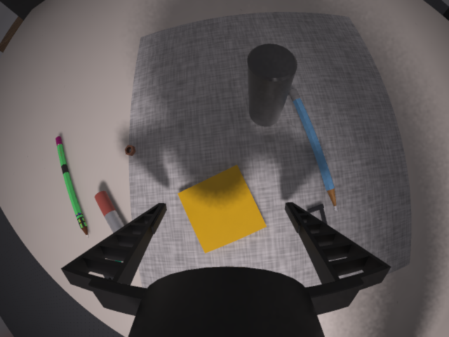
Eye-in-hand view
Q1. how far is the cylinder away from the gripper tips
(Unit: millimetres)
A1. 95

Q2. Would you say the end effector should go up or down, in its camera view, to point directly at the pencil near (314, 144)?
A2. up

Q3. Which way, and how far, should the hand shift sideways to be centered on the battery? (Unit: millimetres) Positive means right.
A3. -112

Q4. How far laterally do the gripper fingers have to travel to be aligned with the pencil near (314, 144)? (Unit: millimetres) Positive means right.
A4. +75

